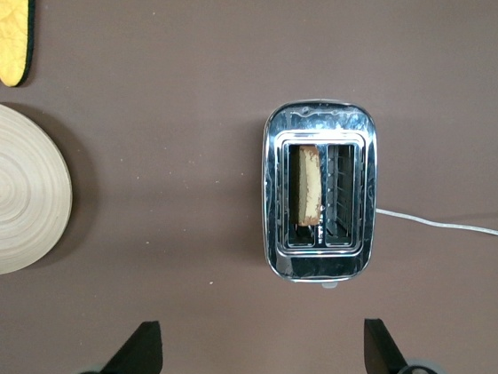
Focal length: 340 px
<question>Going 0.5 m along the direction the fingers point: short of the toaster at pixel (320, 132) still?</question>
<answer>no</answer>
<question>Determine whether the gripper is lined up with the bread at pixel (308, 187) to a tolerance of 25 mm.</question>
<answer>no</answer>
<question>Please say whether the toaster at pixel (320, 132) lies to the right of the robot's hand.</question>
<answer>yes</answer>
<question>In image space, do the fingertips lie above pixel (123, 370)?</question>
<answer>Yes.</answer>
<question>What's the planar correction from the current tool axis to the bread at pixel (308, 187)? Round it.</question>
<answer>The sideways and vertical offset from the gripper's axis to the bread at pixel (308, 187) is 4 cm right and 5 cm up.</answer>
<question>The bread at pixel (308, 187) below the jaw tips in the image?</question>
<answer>No.</answer>
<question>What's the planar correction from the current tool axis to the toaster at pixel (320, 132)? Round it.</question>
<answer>The gripper should go 6 cm right and 11 cm up.</answer>
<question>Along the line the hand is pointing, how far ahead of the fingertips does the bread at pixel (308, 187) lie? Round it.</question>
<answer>26 cm in the pointing direction.</answer>
